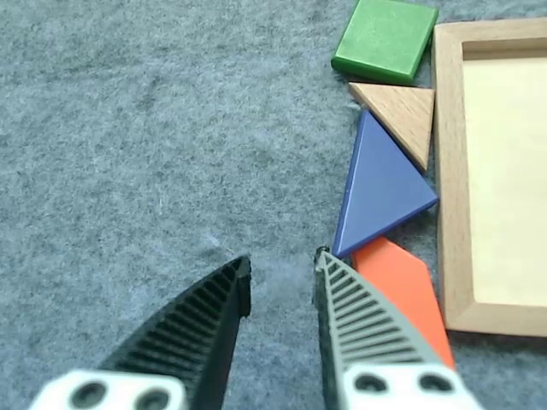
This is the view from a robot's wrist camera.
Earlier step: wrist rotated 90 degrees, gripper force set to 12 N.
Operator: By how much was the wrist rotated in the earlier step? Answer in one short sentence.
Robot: The wrist was rotated 90 degrees.
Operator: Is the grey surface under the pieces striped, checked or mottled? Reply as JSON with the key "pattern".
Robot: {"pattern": "mottled"}
Operator: What's the distance from my viewpoint to the square wooden tray @ x=450, y=189 in cm? Just the number.
Robot: 14.2
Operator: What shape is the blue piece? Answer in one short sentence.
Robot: The blue piece is a triangle.
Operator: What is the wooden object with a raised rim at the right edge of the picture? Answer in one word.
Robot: Tray
